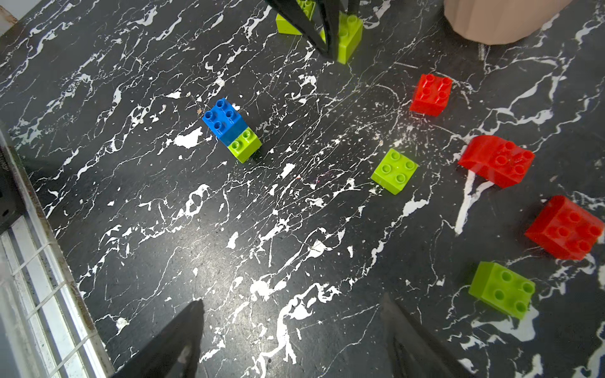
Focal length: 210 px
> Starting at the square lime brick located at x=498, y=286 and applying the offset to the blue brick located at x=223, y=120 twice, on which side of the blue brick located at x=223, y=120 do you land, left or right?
Left.
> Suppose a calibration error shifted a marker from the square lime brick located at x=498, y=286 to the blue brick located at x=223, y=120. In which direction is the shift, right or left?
Left.
